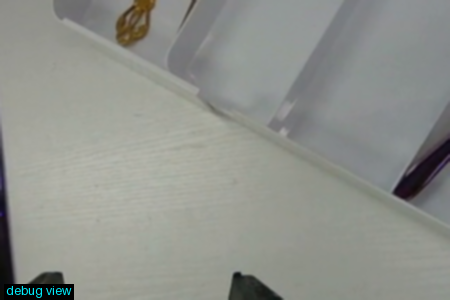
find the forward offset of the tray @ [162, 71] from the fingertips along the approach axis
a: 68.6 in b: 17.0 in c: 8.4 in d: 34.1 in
c
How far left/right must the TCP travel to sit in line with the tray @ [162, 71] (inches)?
right by 0.4 in
